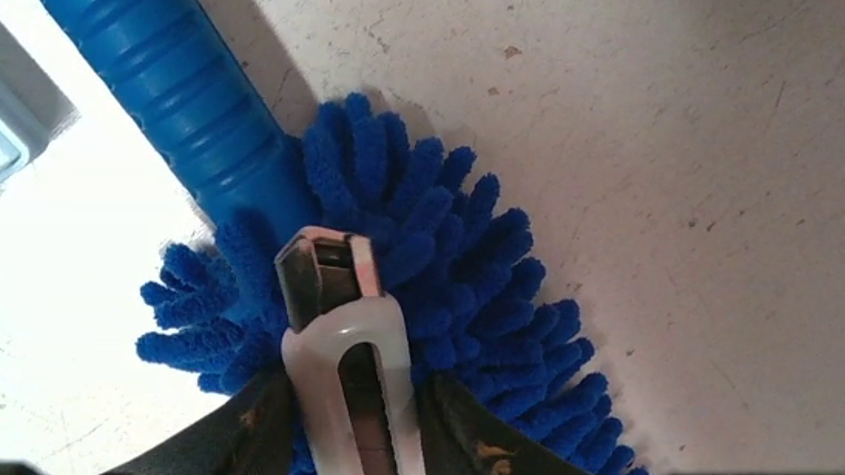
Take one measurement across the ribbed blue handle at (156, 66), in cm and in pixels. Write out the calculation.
Real span ~ 2.3 cm
Edges: (117, 97), (212, 23)
Span in the image = sqrt((212 - 117)**2 + (97 - 23)**2) = 120 px
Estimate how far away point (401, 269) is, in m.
0.131
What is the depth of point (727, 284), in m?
0.185
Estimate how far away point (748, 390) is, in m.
0.210
